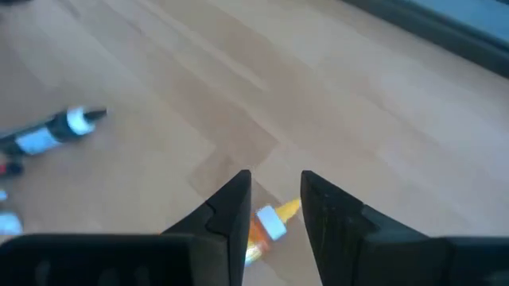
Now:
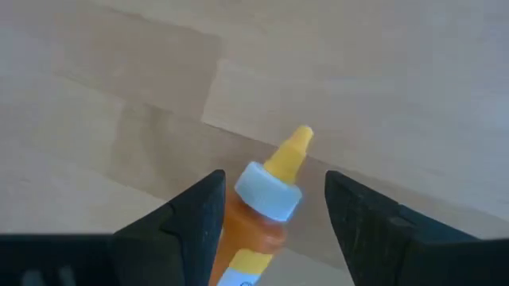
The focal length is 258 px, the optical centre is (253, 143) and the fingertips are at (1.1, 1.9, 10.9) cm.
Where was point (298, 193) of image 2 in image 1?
[284, 229]
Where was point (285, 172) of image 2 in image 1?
[282, 218]
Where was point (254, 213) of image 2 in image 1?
[262, 228]
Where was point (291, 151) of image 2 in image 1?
[288, 210]
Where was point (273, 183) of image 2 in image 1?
[276, 216]
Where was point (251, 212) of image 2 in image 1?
[261, 227]
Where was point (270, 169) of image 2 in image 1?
[277, 210]
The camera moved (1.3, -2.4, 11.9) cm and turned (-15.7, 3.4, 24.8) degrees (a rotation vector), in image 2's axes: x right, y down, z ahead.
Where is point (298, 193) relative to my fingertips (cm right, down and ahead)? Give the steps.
Match in image 1: (284, 229)
Lens distortion: small
With the camera's turn undone = (284, 229) rotated by (15.7, -3.4, -24.8) degrees = (285, 141)
Parallax in y = 141 - 193 = -52 px
Pixels from centre = 141 - 143 = -2 px
Depth = (focal length × move down - pixels from centre × move ahead) / parallax = (258 × (-2.4) - (-2) × 11.9) / (-52) = (-619.2 - (-23.8)) / (-52) = -595.4 / (-52) = 11.4 cm
Right of the camera = (x - centre x) × depth / focal length = (298 - 253) × 11.4 / 258 = 2.0 cm
Down from the camera = (y - centre y) × depth / focal length = (193 - 143) × 11.4 / 258 = 2.2 cm
From the fingertips = (right, down, depth) - fingertips = (2.0, 2.2, 11.4) - (1.1, 1.9, 10.9) = (0.9, 0.3, 0.5) cm
Is that point where the fingertips would close? yes
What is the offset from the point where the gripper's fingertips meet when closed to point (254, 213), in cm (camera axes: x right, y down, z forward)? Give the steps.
Match in image 1: (262, 228)
Lens distortion: small
With the camera's turn undone = (262, 228) rotated by (15.7, -3.4, -24.8) degrees = (265, 149)
Parallax in y = 149 - 213 = -64 px
Pixels from centre = 149 - 143 = 6 px
Depth = (focal length × move down - pixels from centre × move ahead) / parallax = (258 × (-2.4) - 6 × 11.9) / (-64) = (-619.2 - 71.4) / (-64) = -690.6 / (-64) = 10.8 cm
Right of the camera = (x - centre x) × depth / focal length = (254 - 253) × 10.8 / 258 = 0.0 cm
Down from the camera = (y - centre y) × depth / focal length = (213 - 143) × 10.8 / 258 = 2.9 cm
From the fingertips = (right, down, depth) - fingertips = (0.0, 2.9, 10.8) - (1.1, 1.9, 10.9) = (-1.1, 1.0, -0.1) cm
Is that point where the fingertips would close? yes
